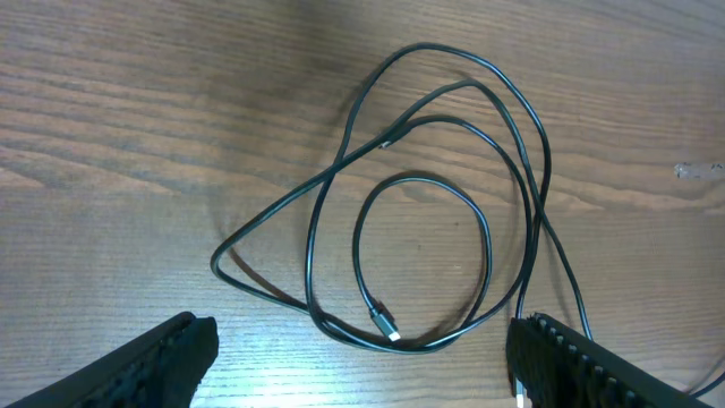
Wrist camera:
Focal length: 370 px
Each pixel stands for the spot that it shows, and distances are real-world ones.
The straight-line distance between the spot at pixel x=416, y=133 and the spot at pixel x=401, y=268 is 109 millimetres.
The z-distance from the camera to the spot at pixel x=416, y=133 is 299 millimetres.
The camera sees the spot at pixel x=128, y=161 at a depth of 240 millimetres.
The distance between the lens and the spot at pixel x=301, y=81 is 275 millimetres.
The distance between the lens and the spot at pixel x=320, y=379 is 268 millimetres.
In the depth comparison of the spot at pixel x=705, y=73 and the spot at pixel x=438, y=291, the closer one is the spot at pixel x=438, y=291.
